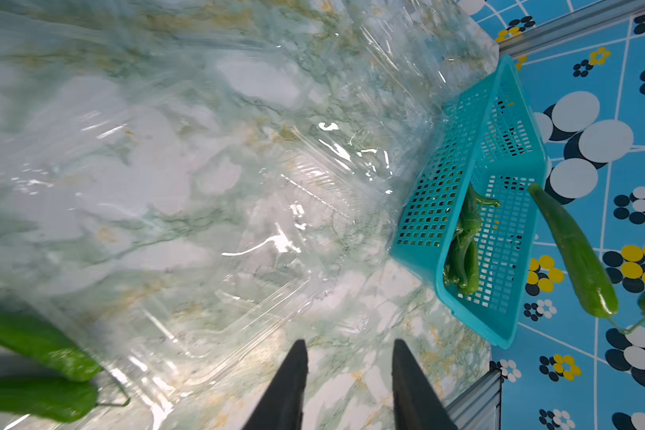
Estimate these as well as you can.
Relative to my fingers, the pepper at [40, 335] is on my left.
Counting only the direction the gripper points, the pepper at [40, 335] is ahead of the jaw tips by 0.05 metres.
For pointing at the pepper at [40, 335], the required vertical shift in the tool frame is down.
